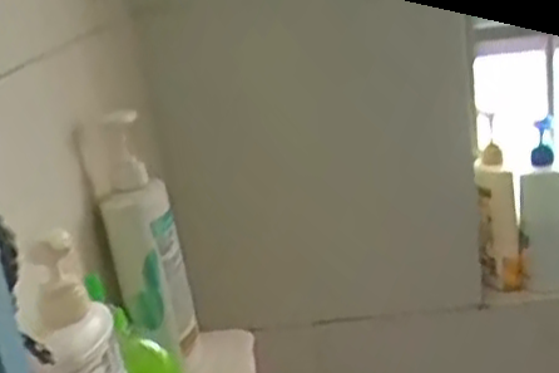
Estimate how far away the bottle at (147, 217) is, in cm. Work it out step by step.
Opposite edges: (111, 111), (171, 350)
True size ~ 23.9 cm
Size in the image = sqrt((171 - 111)**2 + (350 - 111)**2) = 246 px
Focal length ~ 870 px
Depth = focal length * true size / size in the image = 870 * 23.9 / 246 = 84.5 cm
